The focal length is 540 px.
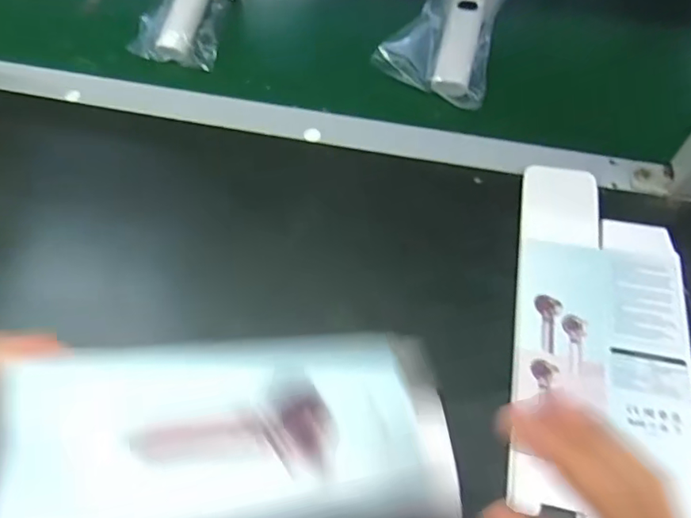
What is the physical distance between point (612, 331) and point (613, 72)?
0.743m

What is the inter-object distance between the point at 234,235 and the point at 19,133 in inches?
13.05

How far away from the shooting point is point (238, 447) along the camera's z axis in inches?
7.89

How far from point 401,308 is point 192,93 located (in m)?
0.325

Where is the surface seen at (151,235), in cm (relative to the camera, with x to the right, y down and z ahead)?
(-30.2, -3.6, 81.2)

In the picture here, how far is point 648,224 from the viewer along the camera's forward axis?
1.479 ft

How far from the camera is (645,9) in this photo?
37.79 inches

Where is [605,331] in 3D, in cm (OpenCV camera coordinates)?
(18.8, 5.2, 40.8)

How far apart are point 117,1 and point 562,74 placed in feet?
2.801

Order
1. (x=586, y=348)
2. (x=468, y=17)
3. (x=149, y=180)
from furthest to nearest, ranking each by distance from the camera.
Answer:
1. (x=149, y=180)
2. (x=468, y=17)
3. (x=586, y=348)

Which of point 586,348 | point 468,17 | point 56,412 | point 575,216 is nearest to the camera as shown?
point 56,412

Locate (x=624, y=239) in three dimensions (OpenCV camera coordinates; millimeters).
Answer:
(224, -17, 452)

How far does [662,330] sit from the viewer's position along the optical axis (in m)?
0.406

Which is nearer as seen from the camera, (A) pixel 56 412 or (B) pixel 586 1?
(A) pixel 56 412

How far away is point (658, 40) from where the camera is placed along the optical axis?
3.001ft

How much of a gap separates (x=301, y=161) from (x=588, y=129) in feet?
1.886

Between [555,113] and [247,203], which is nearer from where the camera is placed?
[247,203]

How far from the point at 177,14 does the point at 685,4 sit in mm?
804

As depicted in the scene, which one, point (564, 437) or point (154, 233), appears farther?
point (154, 233)

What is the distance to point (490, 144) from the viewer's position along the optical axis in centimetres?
53.9

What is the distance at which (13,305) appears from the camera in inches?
28.68

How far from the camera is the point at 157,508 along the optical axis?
18.1cm

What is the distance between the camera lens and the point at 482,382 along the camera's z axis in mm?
405
